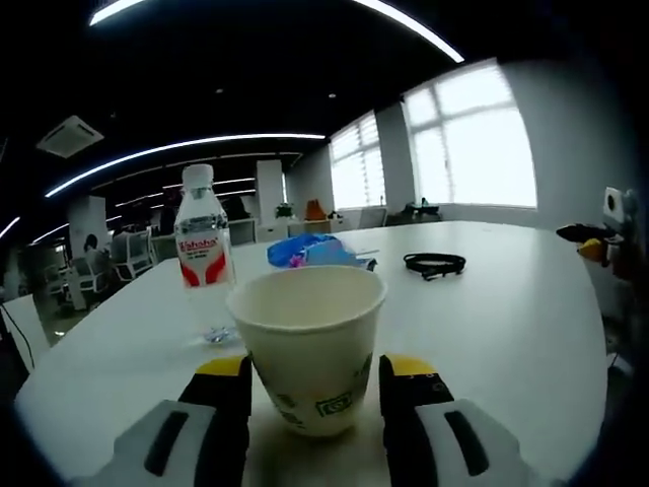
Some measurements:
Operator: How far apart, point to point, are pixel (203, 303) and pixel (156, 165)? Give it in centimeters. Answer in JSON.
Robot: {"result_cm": 581.4}
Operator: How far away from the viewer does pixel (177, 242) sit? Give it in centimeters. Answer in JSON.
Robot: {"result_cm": 16.9}
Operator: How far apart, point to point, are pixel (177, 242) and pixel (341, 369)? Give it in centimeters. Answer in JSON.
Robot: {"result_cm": 18.0}
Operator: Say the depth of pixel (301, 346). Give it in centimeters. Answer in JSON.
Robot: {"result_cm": 6.6}
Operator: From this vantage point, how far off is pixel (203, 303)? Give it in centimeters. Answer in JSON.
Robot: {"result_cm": 18.2}
